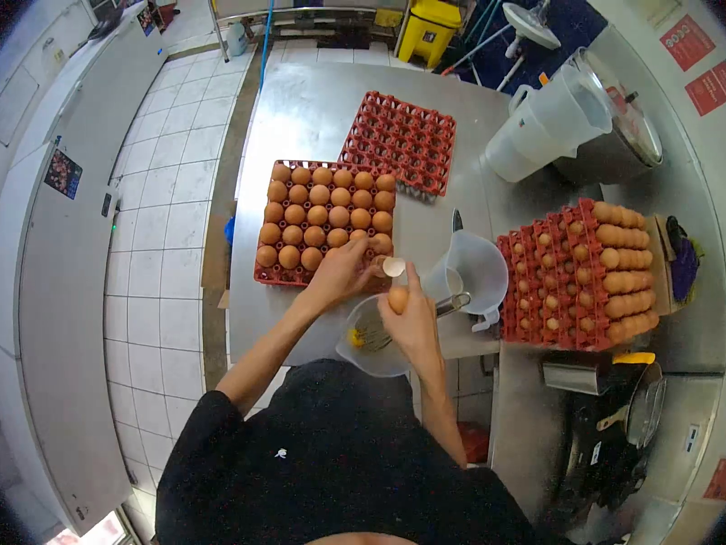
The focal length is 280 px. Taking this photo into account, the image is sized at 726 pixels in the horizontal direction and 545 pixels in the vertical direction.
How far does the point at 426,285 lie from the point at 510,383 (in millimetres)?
384

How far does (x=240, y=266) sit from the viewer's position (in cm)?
60.9

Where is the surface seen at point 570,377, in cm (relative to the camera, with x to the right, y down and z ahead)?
(53.0, 27.1, 53.4)

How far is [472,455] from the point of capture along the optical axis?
90.2 cm

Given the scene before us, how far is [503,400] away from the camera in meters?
0.658

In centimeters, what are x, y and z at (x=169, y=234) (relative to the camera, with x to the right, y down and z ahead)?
(-112.3, -21.6, 133.2)

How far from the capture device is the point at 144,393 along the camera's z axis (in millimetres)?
1195

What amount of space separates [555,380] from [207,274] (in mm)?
1588

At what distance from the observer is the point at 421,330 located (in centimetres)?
37.7

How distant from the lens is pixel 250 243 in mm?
622

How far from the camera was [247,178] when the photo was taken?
2.112 feet

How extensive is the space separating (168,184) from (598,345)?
2.046 m

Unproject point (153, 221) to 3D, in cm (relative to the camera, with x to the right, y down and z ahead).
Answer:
(-128.2, -30.5, 133.1)

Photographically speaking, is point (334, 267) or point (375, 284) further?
point (375, 284)

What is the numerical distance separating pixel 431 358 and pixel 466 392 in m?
1.282

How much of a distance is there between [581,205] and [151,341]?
191.6 centimetres

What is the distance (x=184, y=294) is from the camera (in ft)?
4.279

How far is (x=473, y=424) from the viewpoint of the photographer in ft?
4.253

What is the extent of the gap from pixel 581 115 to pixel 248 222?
2.931 ft
